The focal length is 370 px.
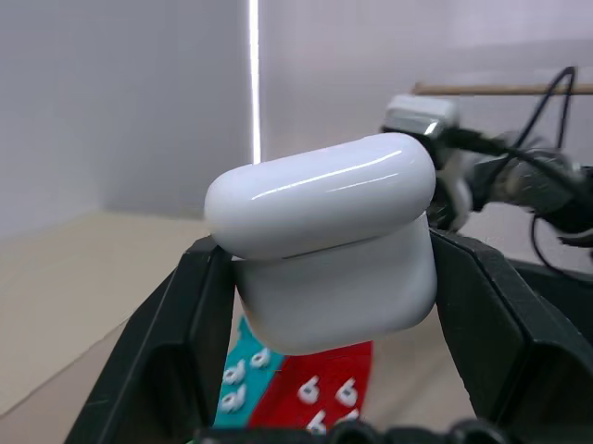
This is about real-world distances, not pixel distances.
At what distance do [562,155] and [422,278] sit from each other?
0.31 metres

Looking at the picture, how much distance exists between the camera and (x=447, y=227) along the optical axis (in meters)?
0.30

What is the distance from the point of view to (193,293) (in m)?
0.07

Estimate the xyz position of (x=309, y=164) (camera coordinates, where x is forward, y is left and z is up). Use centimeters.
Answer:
(7.7, -0.3, 1.2)

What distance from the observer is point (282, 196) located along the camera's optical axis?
0.241 ft

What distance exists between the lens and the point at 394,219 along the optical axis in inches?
3.01

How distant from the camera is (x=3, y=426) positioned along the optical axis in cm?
28.6

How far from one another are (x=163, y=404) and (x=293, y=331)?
0.03 metres

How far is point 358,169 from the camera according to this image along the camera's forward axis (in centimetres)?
7.4

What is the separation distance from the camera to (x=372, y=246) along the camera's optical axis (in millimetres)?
85

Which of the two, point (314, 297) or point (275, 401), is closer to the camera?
point (314, 297)

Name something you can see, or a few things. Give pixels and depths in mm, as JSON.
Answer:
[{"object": "white case", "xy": [323, 246], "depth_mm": 81}]

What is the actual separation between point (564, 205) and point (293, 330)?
332mm

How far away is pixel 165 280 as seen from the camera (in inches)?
2.90

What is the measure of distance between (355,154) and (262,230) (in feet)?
0.08

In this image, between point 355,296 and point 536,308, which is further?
point 355,296

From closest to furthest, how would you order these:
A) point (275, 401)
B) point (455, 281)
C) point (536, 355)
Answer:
point (536, 355), point (455, 281), point (275, 401)

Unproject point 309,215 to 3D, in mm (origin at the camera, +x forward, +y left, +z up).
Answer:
(74, -2, 2)
